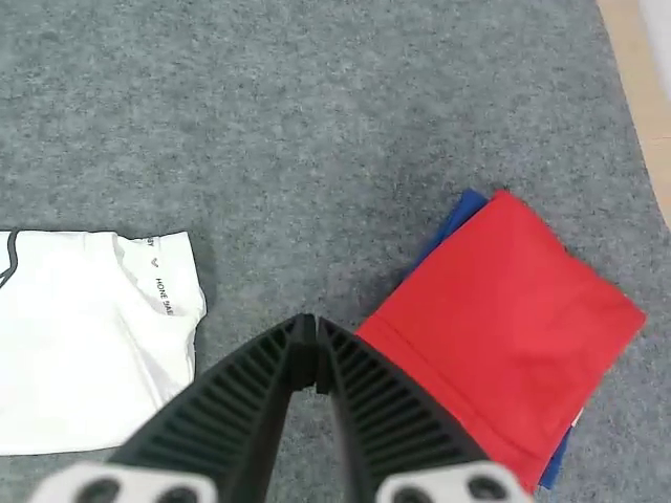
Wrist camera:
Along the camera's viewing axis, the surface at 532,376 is 31.5 cm out.
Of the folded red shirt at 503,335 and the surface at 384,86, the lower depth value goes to the folded red shirt at 503,335.
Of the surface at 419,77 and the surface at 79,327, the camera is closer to the surface at 79,327.
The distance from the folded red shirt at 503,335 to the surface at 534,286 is 4.3 cm.
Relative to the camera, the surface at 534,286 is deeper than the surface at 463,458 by 24.9 cm.
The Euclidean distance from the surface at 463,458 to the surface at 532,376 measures 25.9 cm.
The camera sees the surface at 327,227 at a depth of 35.0 cm.
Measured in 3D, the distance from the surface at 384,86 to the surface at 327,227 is 13.0 cm.
